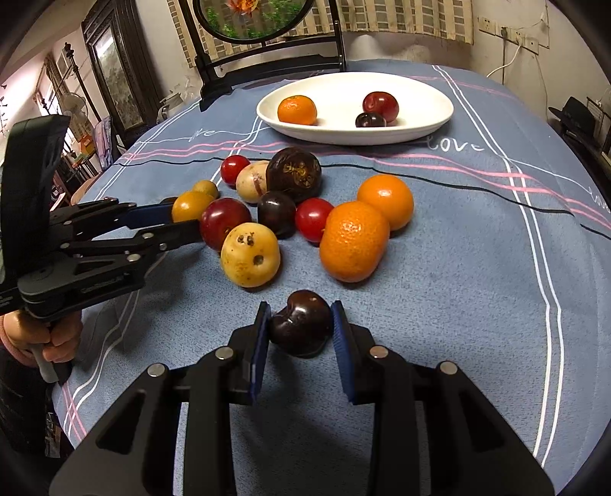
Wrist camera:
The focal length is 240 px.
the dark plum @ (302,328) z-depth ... 10.2 cm
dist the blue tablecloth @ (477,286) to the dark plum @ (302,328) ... 10.8 cm
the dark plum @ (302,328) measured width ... 3.2 cm
